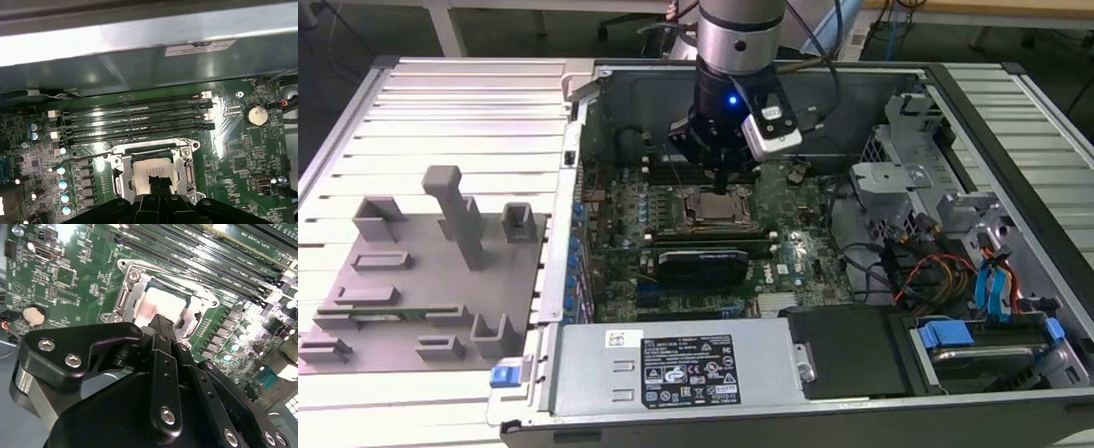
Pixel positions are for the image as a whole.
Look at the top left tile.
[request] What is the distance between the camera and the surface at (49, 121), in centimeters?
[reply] Approximately 17.5 cm
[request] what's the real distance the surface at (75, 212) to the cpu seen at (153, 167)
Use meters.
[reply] Approximately 0.098 m
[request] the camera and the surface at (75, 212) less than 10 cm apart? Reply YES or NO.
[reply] NO
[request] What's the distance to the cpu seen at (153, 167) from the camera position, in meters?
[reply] Approximately 0.186 m
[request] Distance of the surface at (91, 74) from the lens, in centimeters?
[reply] Approximately 11.5 cm
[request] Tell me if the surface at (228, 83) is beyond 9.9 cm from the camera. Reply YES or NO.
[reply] YES
